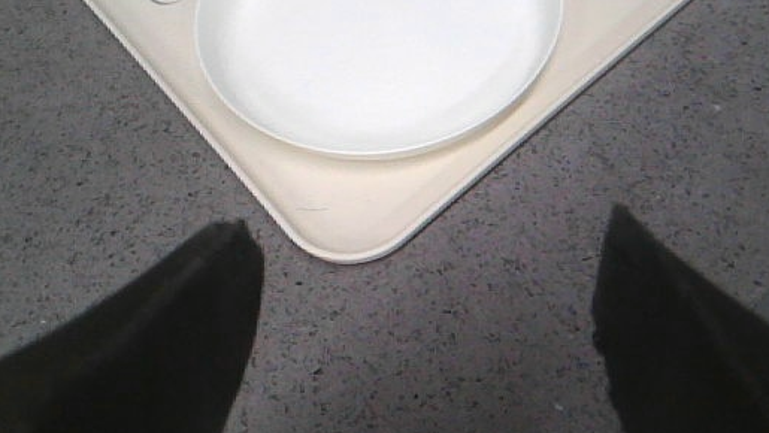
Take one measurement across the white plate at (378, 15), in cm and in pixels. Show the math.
Physical size ≈ 18.1 cm
Opposite edges: (196, 17), (560, 17)
Apparent size = 560 - 196 = 364 px
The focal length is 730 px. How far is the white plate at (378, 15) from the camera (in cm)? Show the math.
Depth = focal length × physical size / apparent size = 730 × 18.1 / 364 = 36.3 cm
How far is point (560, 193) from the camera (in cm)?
32.2
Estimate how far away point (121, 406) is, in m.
0.078
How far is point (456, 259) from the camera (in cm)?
30.8
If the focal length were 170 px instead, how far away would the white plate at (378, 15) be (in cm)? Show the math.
Depth = focal length × physical size / apparent size = 170 × 18.1 / 364 = 8.5 cm
